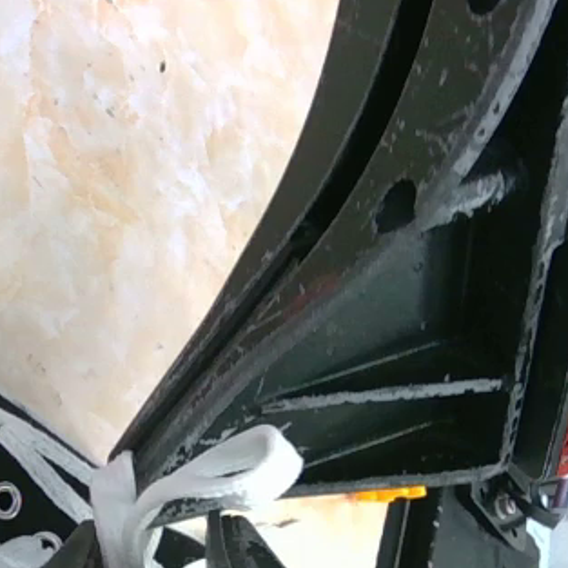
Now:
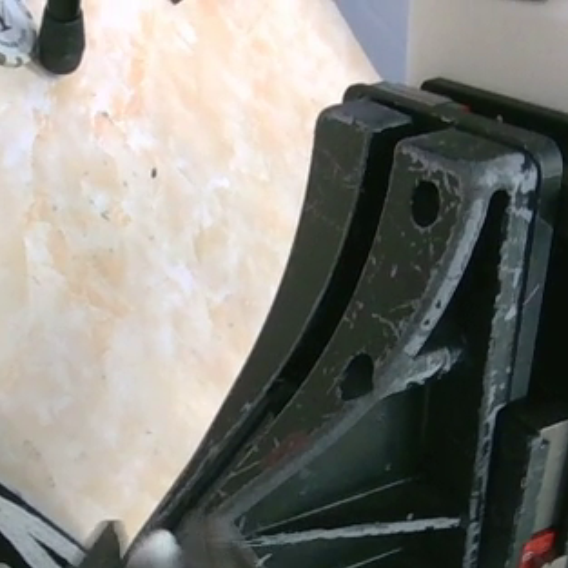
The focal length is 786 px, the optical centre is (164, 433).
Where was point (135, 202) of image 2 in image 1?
[142, 98]
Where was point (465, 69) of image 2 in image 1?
out of view
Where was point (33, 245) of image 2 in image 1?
[33, 143]
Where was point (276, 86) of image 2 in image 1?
out of view
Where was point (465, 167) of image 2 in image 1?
out of view
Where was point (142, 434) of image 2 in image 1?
[153, 349]
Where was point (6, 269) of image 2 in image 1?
[4, 168]
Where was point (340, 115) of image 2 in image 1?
out of view
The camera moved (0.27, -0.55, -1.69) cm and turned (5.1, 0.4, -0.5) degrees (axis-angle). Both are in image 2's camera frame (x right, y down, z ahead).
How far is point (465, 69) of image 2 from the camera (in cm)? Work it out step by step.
Same point in image 1: out of view, so can't triangulate
Estimated depth ≈ 14.9 cm
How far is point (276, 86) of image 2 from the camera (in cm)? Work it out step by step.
Same point in image 1: out of view, so can't triangulate
Estimated depth ≈ 47.0 cm
